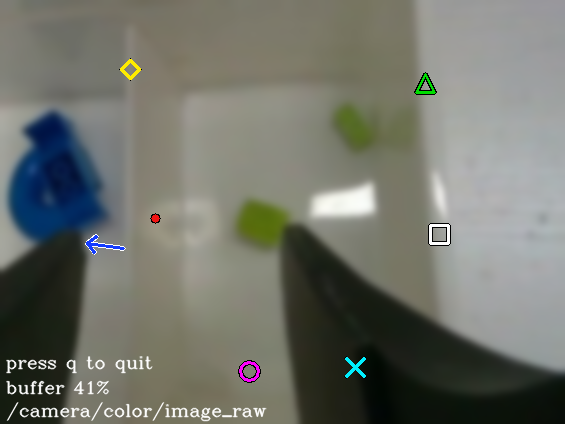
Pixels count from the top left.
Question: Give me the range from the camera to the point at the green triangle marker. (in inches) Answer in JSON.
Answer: {"result_in": 6.6}

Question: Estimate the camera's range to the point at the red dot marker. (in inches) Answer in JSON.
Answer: {"result_in": 8.8}

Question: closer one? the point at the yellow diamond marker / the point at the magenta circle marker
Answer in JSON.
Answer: {"result": "point at the yellow diamond marker"}

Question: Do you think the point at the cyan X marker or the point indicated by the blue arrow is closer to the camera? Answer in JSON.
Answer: {"result": "point at the cyan X marker"}

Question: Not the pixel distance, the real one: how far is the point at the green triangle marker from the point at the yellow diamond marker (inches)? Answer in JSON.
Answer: {"result_in": 3.6}

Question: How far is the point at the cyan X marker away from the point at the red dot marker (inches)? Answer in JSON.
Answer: {"result_in": 6.2}

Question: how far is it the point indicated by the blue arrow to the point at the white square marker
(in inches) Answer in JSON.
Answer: {"result_in": 6.1}

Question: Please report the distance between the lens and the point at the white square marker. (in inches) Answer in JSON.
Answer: {"result_in": 6.4}

